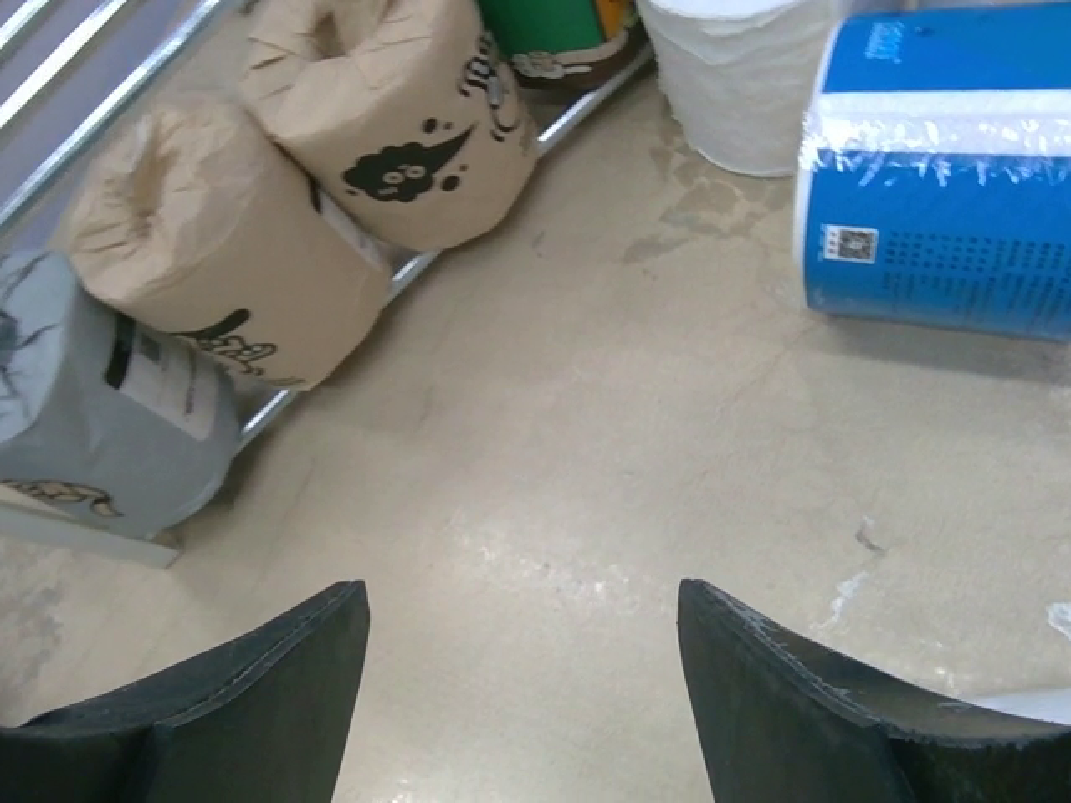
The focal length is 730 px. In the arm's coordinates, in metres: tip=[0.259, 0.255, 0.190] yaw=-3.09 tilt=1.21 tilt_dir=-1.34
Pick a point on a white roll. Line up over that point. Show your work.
White roll: pixel (738, 49)
Going straight down, the gripper lands at: (704, 666)
Gap right in the picture ≈ 0.059 m
Gap up in the picture ≈ 0.220 m
Picture right, in the arm's axes = (cos(yaw), sin(yaw)) = (cos(-3.09), sin(-3.09)) = (-0.999, -0.052)
Picture up, in the arm's axes = (-sin(yaw), cos(yaw)) = (0.052, -0.999)
Move = gap right · picture right + gap up · picture up = 0.059 · (-0.999, -0.052) + 0.220 · (0.052, -0.999) = (-0.048, -0.223) m
Goal = tip + move = (0.259, 0.255) + (-0.048, -0.223) = (0.211, 0.032) m
Distance to move = √((-0.048)² + (-0.223)²) = 0.228 m
Lined up before the move (within 0.02 m)? 0.228 ≥ 0.02, so no
